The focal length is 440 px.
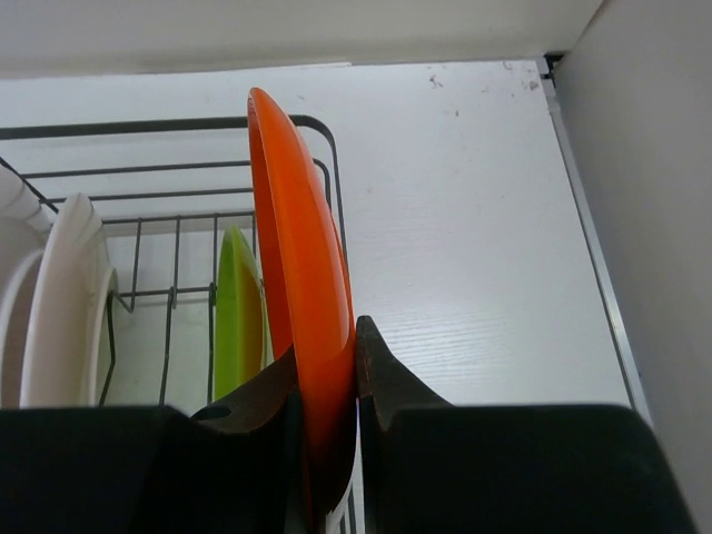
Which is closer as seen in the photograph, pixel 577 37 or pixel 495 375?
pixel 495 375

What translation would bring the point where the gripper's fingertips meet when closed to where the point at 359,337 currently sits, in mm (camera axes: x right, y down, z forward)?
(6, -1, -30)

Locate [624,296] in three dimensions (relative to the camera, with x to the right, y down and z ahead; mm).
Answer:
(236, 23, 386)

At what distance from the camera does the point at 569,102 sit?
46.0 centimetres

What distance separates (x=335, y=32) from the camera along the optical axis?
15.91 inches

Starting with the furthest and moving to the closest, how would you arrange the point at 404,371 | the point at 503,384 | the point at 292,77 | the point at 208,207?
the point at 292,77, the point at 208,207, the point at 503,384, the point at 404,371

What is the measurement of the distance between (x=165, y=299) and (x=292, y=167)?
0.28m

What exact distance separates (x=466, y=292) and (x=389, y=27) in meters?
0.25

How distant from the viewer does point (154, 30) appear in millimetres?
381

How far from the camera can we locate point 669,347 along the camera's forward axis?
1.169 ft

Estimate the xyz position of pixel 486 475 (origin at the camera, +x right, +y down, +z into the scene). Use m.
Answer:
(0.009, 0.014, 0.030)

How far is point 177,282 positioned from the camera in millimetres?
350

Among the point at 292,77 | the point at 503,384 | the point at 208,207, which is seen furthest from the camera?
the point at 292,77

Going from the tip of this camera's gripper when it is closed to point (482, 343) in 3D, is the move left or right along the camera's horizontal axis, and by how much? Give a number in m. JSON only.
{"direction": "right", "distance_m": 0.104}

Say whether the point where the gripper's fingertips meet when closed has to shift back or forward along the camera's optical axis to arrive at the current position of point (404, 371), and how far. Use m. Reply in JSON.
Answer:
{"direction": "back", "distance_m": 0.053}

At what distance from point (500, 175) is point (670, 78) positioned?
0.481ft

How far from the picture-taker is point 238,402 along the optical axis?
7.9 cm

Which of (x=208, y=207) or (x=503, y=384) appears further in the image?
(x=208, y=207)

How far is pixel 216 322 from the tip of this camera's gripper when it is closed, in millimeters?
139

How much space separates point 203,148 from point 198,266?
0.11 meters

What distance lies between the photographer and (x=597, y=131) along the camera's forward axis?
0.43 metres

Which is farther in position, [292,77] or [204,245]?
[292,77]

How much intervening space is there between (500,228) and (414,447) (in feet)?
1.22

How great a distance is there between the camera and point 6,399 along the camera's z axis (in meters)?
0.18

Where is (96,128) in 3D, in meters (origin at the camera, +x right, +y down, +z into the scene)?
(-0.162, -0.087, 0.268)

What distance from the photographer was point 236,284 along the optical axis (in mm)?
216

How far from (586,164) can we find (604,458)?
46.1 centimetres
